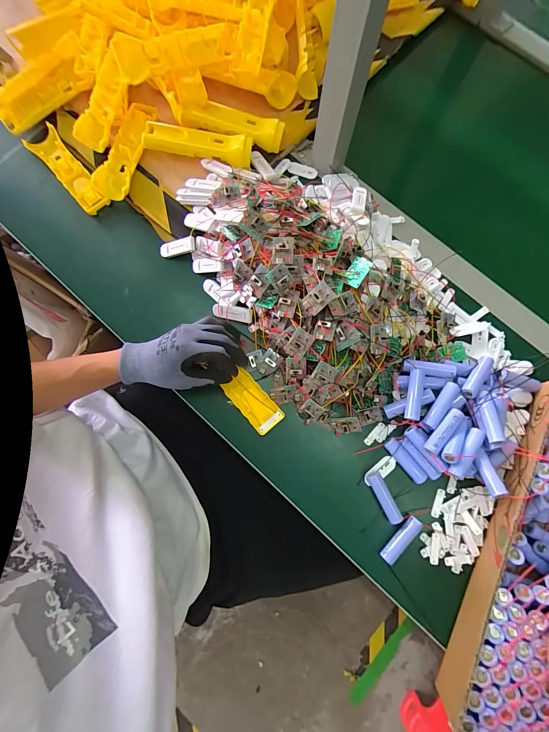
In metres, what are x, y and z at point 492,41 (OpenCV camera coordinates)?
(0.399, -0.596, 0.586)

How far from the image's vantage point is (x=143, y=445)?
51.5 cm

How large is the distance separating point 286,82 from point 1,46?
0.46m

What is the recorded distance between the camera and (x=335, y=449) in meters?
0.45

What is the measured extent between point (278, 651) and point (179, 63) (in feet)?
4.84

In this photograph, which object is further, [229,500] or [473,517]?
[229,500]

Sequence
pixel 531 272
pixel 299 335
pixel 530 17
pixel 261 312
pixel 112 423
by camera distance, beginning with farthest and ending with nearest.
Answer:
pixel 531 272 → pixel 530 17 → pixel 112 423 → pixel 261 312 → pixel 299 335

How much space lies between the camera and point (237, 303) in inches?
17.73

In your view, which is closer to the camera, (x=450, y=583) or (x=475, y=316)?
(x=450, y=583)

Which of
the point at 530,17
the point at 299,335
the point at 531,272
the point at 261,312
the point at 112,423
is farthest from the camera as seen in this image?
the point at 531,272

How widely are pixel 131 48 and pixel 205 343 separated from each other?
16.06 inches

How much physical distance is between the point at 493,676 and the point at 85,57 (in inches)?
36.78

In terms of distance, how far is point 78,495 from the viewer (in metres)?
0.39

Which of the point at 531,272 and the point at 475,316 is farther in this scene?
the point at 531,272

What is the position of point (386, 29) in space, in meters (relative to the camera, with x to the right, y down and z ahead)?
(0.183, -0.548, 0.520)

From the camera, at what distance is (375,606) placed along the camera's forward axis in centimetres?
104.7

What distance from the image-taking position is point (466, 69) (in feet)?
2.12

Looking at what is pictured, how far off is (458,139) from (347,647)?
1534 millimetres

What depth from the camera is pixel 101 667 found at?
10.02 inches

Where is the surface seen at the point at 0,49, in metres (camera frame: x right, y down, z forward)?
(-0.435, -0.503, 0.507)

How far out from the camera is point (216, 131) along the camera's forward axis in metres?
0.49

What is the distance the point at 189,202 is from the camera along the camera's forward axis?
471mm

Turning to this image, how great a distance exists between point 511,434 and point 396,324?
208mm
